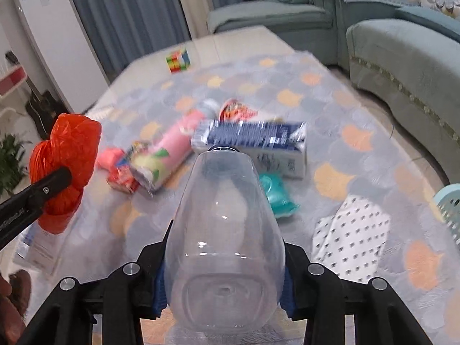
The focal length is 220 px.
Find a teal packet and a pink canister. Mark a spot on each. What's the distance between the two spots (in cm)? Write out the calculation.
Teal packet: at (275, 195), depth: about 21.3 cm
Pink canister: at (167, 156), depth: about 28.0 cm
Gap in the image plane: about 13.1 cm
Depth gap = 28.0 - 21.3 = 6.7 cm
Straight-line distance = sqrt(gap in the image plane^2 + depth gap^2) = sqrt(13.1^2 + 6.7^2) = 14.7 cm
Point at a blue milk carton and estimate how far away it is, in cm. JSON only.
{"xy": [254, 141], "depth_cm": 23.3}
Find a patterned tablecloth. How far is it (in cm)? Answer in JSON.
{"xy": [351, 112], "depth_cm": 30.8}
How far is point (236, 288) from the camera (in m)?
0.074
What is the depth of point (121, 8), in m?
1.526
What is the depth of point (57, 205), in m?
0.151
